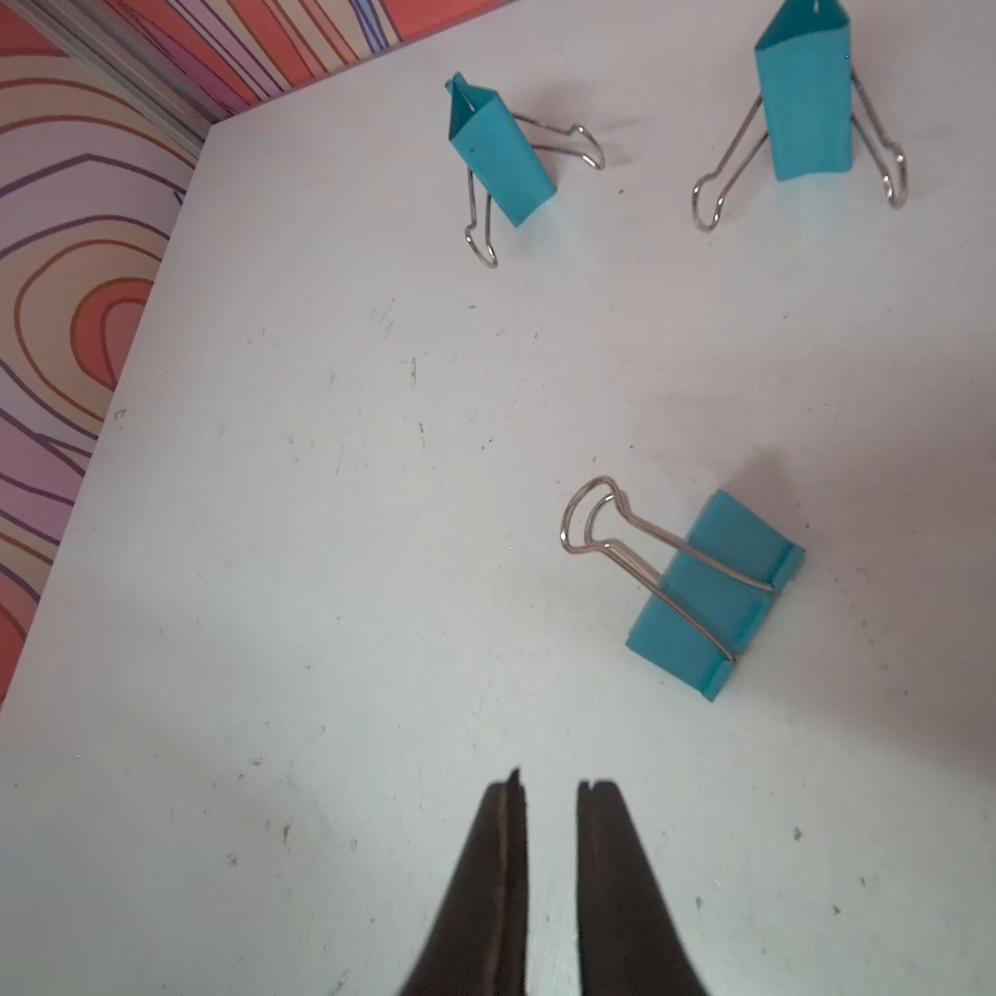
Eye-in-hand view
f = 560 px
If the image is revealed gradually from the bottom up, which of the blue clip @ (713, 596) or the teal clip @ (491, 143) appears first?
The blue clip.

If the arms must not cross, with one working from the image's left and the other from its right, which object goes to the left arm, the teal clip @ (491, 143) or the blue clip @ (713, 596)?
The teal clip.

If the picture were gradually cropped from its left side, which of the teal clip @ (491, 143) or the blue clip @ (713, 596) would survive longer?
The blue clip.

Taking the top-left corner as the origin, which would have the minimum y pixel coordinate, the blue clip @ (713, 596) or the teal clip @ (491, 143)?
The teal clip.

